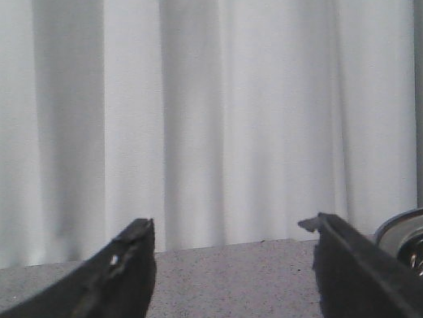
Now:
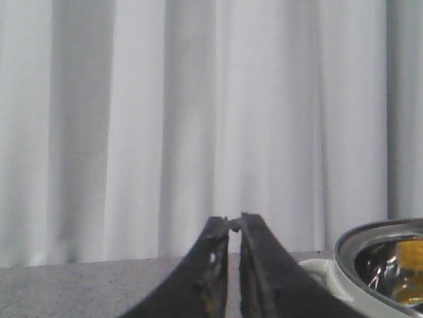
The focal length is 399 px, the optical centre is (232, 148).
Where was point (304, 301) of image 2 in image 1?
on the gripper
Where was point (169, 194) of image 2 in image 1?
[175, 182]
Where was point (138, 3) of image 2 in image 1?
out of view
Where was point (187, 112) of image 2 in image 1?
[190, 90]
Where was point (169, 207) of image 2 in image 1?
[176, 196]
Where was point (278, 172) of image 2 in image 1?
[295, 153]
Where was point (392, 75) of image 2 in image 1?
[421, 36]
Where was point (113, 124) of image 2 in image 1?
[108, 107]
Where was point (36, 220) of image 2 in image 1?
[31, 217]
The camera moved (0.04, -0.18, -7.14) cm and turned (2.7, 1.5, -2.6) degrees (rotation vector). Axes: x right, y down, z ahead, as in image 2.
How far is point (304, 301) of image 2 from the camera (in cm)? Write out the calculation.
Same point in image 1: it moves with the camera, so can't triangulate
Depth by eye ≈ 6.8 cm
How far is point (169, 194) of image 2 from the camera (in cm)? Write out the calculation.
Same point in image 1: (175, 182)
Lens distortion: small
Without the rotation = (175, 182) rotated by (-2.7, -1.5, 2.6) degrees = (162, 198)
Disparity in x = 162 - 169 = -7 px, too small to triangulate
Depth by eye ≈ 68.6 cm
